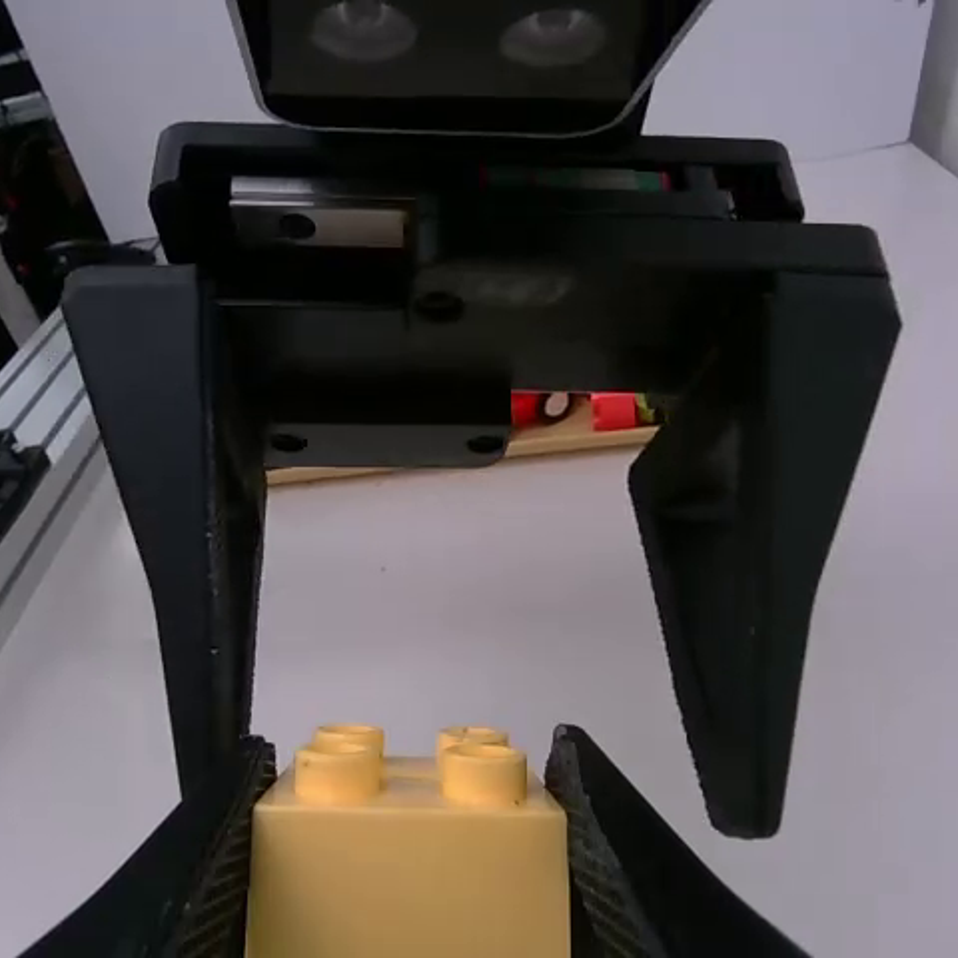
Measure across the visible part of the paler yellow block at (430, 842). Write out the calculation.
Physical span ≈ 3.1 cm
Edge pixels: (254, 842), (565, 842)
Span in the image = 565 - 254 = 311 px
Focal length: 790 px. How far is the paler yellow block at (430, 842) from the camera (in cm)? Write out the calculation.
Distance from the camera = focal length * physical span / span in the image = 790 * 3.1 / 311 = 7.9 cm
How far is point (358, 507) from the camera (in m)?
0.471
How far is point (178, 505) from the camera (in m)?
0.102
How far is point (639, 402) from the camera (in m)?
0.455
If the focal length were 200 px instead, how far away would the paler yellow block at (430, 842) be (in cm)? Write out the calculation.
Distance from the camera = focal length * physical span / span in the image = 200 * 3.1 / 311 = 2.0 cm
